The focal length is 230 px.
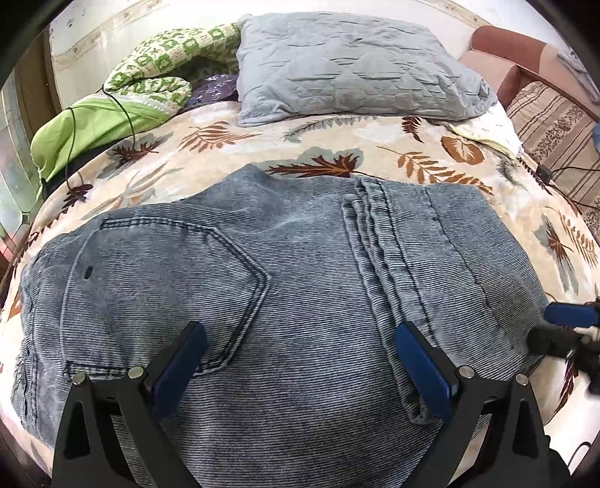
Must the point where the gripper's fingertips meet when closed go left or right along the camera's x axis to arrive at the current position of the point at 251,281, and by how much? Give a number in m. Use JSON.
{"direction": "left", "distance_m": 0.028}

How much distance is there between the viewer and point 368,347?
0.112 metres

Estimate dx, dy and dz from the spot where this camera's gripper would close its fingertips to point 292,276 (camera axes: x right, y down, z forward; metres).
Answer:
(-0.004, -0.024, 0.010)

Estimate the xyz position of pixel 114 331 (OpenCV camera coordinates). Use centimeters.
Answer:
(-9.7, 3.8, 8.8)

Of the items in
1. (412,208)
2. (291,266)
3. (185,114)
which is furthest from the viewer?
(185,114)

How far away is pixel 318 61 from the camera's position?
13.08 inches

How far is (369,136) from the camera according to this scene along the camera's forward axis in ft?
1.099

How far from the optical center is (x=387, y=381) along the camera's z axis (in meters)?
0.099

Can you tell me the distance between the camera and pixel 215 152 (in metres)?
0.302

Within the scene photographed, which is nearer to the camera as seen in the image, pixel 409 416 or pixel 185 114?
pixel 409 416

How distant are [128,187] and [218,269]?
269mm

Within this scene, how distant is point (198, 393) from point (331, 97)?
0.488m

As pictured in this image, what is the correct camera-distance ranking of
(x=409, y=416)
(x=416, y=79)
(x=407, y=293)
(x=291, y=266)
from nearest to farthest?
1. (x=409, y=416)
2. (x=407, y=293)
3. (x=291, y=266)
4. (x=416, y=79)

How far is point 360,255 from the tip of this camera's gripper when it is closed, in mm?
59

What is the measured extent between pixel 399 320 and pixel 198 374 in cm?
11.1

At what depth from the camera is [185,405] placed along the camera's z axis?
0.084 meters

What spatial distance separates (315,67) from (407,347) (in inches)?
18.89

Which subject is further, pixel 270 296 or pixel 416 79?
pixel 416 79

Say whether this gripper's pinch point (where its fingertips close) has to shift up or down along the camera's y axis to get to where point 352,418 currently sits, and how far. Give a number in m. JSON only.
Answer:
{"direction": "down", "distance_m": 0.041}

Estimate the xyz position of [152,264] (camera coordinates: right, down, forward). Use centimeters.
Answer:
(-8.9, 0.4, 11.9)

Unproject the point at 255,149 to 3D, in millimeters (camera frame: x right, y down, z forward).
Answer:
(-64, -158, 304)

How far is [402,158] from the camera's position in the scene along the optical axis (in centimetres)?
29.0

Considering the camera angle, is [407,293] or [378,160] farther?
[378,160]

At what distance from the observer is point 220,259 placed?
0.463 ft

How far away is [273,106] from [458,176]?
1.151ft

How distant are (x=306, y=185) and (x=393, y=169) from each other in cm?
14.5

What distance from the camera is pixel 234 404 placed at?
89 millimetres
